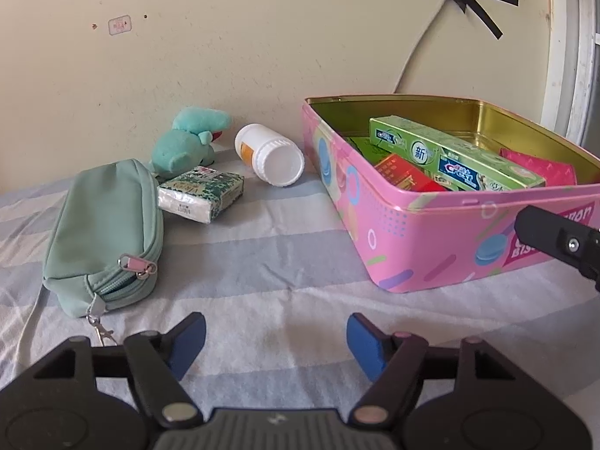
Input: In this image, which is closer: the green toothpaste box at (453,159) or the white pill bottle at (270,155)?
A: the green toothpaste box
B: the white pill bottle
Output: A
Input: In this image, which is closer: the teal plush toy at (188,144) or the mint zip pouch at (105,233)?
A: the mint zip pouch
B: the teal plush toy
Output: A
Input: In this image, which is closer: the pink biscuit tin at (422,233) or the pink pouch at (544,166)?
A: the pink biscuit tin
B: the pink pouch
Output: A
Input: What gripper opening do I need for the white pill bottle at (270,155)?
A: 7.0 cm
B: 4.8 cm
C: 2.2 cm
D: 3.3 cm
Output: B
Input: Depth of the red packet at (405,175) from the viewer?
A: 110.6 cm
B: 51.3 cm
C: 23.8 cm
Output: C
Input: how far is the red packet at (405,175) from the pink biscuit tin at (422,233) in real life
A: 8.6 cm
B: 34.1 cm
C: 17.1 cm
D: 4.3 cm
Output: A
